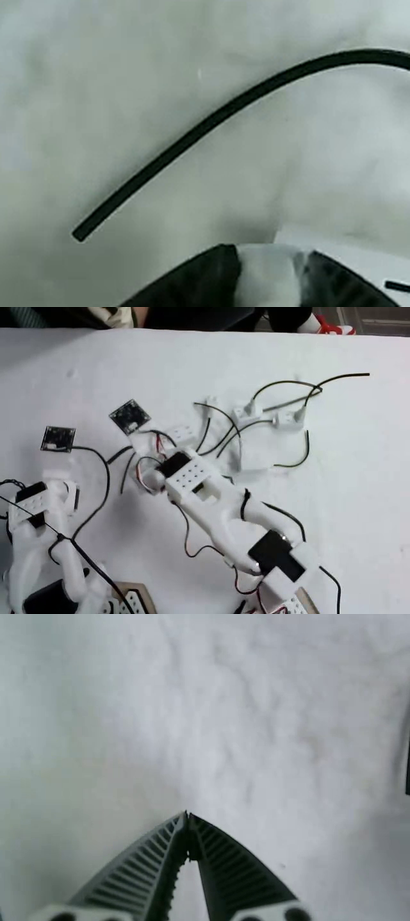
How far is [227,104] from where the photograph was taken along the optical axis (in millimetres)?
177

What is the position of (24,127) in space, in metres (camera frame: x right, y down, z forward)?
(-0.047, -0.007, 0.189)

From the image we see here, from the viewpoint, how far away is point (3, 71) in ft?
0.631

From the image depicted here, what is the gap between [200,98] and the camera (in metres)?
0.184

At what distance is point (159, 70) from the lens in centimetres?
18.6

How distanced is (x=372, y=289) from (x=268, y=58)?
8.0 centimetres

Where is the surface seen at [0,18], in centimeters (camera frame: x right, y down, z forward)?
(-5.5, -3.6, 19.5)

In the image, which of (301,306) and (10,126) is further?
(10,126)

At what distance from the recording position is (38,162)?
18.7 cm

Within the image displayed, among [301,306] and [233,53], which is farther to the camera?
[233,53]

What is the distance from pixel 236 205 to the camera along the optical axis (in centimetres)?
17.7

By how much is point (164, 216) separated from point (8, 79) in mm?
57

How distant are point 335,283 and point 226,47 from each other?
8.2 cm

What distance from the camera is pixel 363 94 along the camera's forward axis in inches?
6.91

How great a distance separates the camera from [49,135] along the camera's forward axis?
188mm

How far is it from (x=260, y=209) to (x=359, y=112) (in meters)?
0.036

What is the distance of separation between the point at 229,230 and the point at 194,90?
39mm

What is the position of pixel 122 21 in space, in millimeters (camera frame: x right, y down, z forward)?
(-22, -35, 189)

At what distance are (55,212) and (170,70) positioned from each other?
0.157 ft

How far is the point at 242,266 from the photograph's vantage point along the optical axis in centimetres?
12.9
